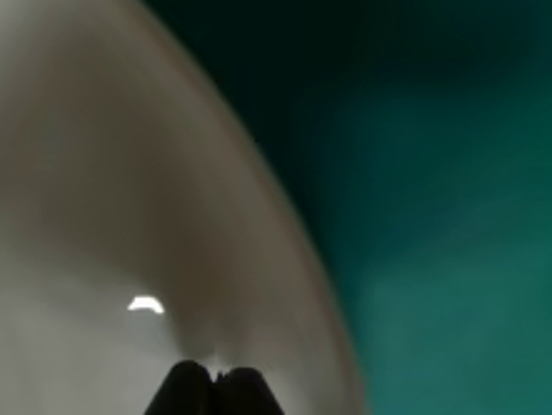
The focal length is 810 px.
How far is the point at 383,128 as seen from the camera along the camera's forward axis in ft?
0.313

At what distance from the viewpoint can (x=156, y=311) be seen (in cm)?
10.3

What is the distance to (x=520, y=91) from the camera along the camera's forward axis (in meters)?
0.092

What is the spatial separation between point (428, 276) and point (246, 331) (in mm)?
24

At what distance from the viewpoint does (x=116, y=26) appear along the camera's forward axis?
89 millimetres

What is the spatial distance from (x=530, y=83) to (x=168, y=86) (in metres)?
0.041

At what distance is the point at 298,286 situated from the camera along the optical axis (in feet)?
0.336

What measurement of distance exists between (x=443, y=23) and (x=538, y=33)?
1.0 cm

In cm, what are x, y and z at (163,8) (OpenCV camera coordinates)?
(-1.3, -2.2, 8.9)

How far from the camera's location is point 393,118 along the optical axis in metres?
0.095

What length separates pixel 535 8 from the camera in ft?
0.288

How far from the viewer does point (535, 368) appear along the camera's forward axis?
10.9 cm

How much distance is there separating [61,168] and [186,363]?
0.027 m

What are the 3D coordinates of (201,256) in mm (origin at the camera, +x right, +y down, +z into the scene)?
(-9, 6, 100)

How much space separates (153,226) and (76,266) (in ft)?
0.038

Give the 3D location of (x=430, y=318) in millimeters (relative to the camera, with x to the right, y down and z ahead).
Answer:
(20, 14, 107)

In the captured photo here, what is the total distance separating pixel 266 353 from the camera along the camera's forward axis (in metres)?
0.106

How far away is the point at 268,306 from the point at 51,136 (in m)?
0.034
